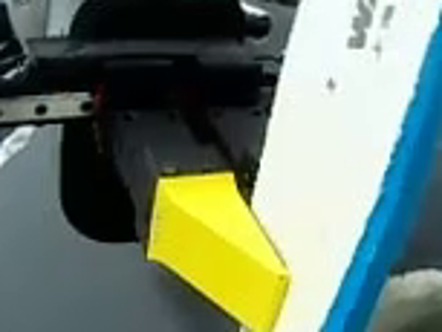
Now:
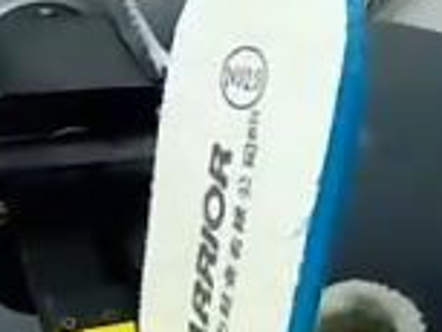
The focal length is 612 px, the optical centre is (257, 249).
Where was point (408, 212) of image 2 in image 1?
out of view
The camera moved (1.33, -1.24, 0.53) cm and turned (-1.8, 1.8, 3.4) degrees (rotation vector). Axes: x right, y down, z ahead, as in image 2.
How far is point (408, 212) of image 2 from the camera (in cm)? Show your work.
Same point in image 1: out of view, so can't triangulate
Depth by eye ≈ 22.7 cm
